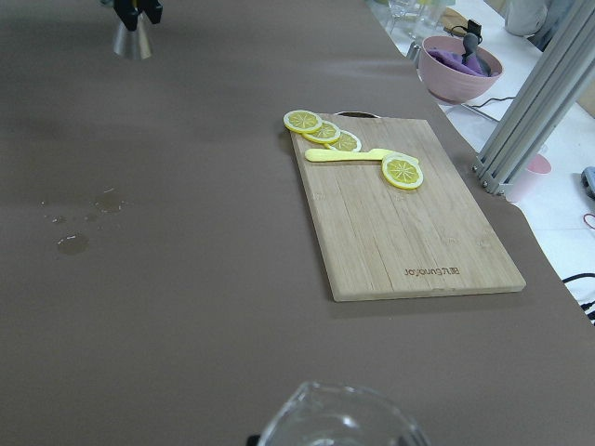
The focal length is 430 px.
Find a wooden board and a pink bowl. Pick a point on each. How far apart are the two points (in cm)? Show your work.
Wooden board: pixel (391, 242), depth ≈ 51.3 cm
Pink bowl: pixel (451, 85), depth ≈ 96.4 cm
Offset in the image plane ≈ 40.2 cm
Depth offset = 96.4 − 51.3 = 45.1 cm
Straight-line distance = √(offset in the image plane² + depth offset²) = √(40.2² + 45.1²) = 60.4 cm
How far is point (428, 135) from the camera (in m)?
0.687
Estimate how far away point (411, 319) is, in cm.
46.4
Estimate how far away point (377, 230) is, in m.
0.522
